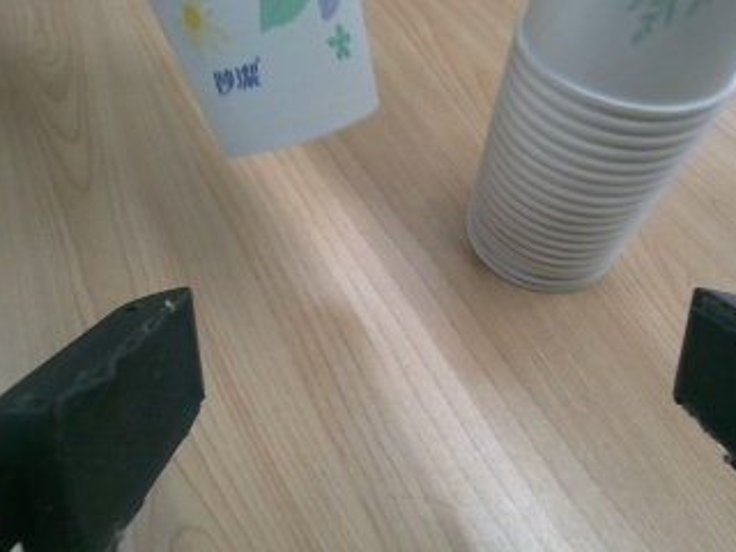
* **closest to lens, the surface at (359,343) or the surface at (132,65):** The surface at (359,343)
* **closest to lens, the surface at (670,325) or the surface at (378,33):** The surface at (670,325)
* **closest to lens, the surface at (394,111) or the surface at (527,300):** The surface at (527,300)
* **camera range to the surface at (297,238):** 0.237 m
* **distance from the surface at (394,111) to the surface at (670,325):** 0.182 m
